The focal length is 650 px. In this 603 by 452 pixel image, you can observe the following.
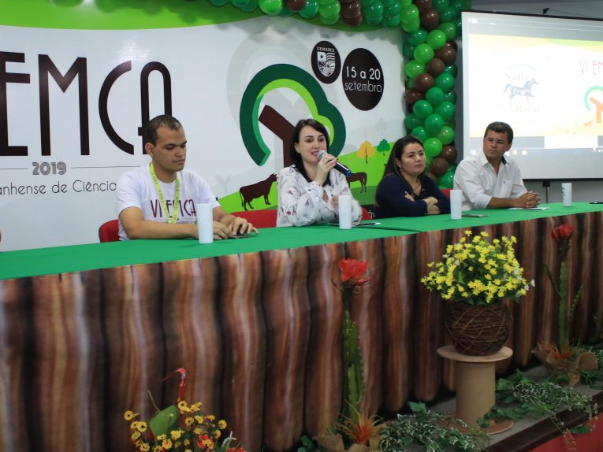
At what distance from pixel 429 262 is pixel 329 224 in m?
0.56

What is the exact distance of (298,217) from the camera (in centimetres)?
288

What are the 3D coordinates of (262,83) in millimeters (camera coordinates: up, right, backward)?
(1087, -303, -4934)

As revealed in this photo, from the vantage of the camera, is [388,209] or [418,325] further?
[388,209]

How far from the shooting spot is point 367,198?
5.71 m

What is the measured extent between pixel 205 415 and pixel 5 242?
8.20 feet

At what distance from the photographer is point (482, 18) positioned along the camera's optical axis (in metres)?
5.75

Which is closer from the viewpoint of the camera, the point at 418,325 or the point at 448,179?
the point at 418,325

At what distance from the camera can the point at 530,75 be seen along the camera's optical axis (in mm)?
6015

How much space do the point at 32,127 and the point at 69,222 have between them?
629 mm

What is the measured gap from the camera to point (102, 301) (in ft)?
5.30

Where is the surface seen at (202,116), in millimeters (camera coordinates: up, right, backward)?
(788, -713, -4613)

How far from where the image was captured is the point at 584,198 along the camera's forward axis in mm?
6813

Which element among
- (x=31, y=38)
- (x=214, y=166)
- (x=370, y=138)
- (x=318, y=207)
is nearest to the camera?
(x=318, y=207)

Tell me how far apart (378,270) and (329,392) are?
45 centimetres

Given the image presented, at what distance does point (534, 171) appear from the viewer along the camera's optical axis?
616cm

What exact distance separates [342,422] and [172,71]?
9.88 ft

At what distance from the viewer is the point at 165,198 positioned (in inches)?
110

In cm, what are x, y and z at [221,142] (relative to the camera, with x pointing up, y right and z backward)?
(61, -59, -475)

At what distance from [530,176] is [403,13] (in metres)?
1.95

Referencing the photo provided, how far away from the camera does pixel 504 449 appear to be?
2.20 metres

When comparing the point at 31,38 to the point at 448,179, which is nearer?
the point at 31,38

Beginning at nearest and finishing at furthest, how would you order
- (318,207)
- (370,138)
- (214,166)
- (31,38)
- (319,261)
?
(319,261) → (318,207) → (31,38) → (214,166) → (370,138)
